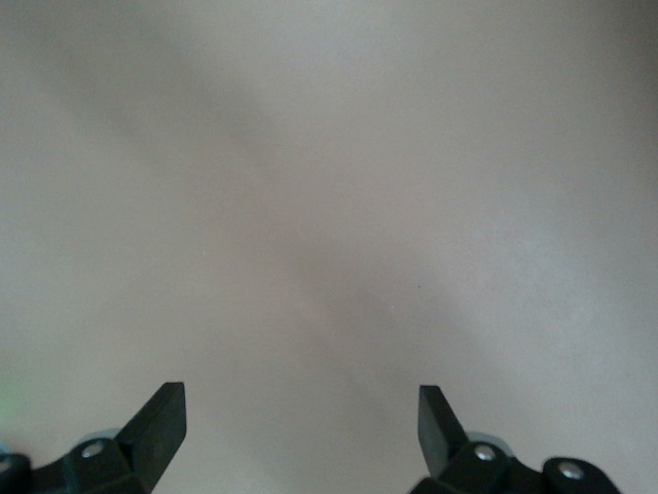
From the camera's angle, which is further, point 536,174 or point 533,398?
point 533,398

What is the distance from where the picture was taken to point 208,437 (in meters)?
0.469

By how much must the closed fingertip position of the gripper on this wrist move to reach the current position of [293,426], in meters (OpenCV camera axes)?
(-0.033, 0.144, 0.290)

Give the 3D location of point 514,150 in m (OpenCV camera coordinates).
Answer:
(0.161, -0.086, 0.348)

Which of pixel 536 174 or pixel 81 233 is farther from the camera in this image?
pixel 81 233

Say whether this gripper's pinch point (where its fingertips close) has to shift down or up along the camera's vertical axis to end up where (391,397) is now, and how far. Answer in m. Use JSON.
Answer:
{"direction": "down", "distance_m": 0.103}

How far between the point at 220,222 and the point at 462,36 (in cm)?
27.1

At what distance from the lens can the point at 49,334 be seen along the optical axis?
0.446m

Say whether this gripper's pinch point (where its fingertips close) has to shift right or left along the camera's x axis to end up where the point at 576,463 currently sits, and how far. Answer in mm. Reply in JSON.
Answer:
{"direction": "right", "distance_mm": 70}

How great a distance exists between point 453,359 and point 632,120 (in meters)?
0.269

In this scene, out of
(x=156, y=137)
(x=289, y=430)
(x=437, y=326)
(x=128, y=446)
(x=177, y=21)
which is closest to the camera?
(x=128, y=446)

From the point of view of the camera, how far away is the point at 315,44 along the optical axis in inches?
13.24

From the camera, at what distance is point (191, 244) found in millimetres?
399

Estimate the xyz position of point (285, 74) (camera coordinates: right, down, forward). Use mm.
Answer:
(-40, -151, 345)

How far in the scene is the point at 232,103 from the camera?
0.356 meters

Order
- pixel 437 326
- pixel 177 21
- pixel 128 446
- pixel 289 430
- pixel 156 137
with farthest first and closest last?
1. pixel 289 430
2. pixel 437 326
3. pixel 156 137
4. pixel 177 21
5. pixel 128 446

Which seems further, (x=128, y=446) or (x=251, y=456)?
(x=251, y=456)

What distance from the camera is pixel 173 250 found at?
0.402m

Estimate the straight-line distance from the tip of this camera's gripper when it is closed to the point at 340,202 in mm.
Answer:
235

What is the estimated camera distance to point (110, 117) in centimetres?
36.9

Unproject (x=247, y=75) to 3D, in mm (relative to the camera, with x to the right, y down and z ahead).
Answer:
(-74, -152, 348)

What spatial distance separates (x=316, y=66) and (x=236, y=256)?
0.193 metres

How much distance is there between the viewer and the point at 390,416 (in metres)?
0.439

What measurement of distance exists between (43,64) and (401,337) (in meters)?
0.426

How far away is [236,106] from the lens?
35.6 cm

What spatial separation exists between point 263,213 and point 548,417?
36.9cm

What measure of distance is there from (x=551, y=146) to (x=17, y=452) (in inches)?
27.51
